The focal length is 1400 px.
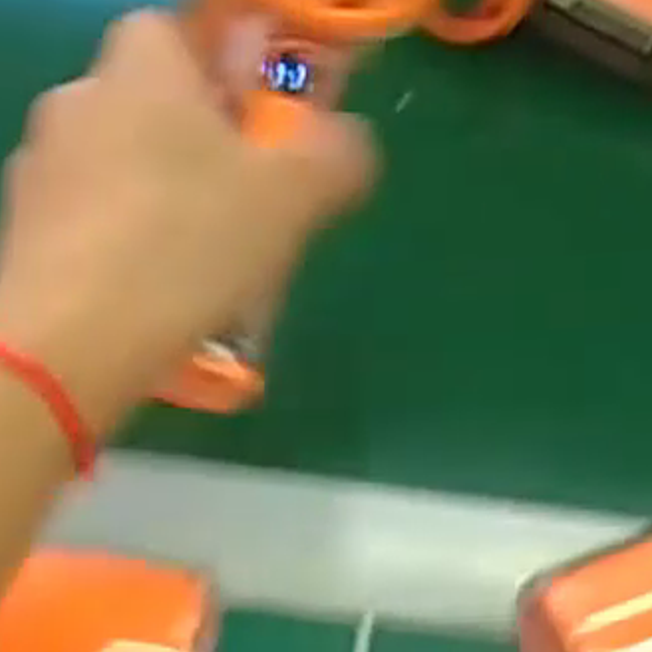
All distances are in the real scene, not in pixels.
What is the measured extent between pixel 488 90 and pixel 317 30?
21.5cm

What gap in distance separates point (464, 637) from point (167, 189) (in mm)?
168

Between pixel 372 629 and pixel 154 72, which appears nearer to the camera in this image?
pixel 154 72

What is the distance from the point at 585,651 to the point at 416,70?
286 millimetres

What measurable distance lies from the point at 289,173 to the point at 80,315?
0.213 ft

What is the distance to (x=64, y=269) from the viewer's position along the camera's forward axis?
0.292 metres

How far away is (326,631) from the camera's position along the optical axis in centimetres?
39.5

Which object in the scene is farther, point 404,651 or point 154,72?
point 404,651

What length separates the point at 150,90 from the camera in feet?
1.099

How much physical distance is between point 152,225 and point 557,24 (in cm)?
26.9

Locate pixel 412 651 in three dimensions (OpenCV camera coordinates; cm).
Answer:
(2.5, 9.2, 39.6)

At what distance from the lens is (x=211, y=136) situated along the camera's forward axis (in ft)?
1.084

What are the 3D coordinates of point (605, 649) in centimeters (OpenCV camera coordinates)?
(6.8, 7.8, 33.6)

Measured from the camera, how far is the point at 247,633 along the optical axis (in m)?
0.391

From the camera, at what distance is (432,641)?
1.305 ft

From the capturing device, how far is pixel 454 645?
1.309ft

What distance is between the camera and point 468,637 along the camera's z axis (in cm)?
40.0

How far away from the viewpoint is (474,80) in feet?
1.838

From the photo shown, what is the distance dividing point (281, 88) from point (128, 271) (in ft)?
0.291

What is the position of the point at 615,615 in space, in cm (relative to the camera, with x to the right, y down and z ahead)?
(7.2, 7.2, 34.3)
